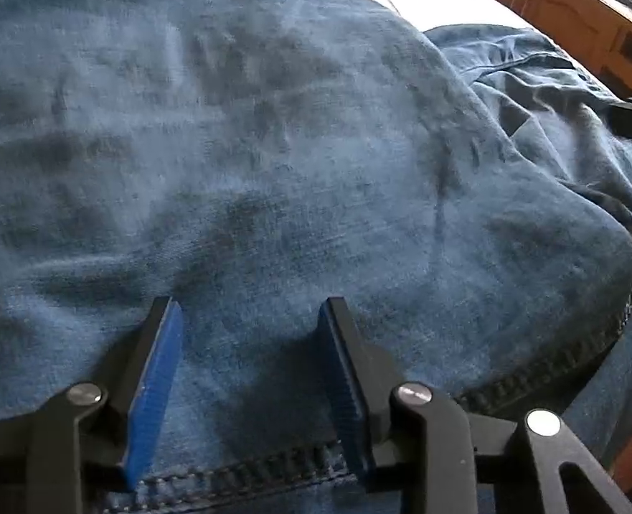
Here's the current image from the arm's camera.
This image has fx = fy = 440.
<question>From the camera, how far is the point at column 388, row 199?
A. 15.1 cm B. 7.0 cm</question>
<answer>A</answer>
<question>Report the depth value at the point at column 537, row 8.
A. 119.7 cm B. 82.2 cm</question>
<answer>A</answer>
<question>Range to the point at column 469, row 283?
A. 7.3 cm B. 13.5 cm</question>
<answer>B</answer>
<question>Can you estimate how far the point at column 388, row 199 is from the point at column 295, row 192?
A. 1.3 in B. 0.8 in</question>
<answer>A</answer>
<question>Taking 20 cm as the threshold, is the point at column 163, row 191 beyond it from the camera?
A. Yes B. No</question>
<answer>B</answer>
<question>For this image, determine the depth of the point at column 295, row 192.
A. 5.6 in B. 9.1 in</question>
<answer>A</answer>
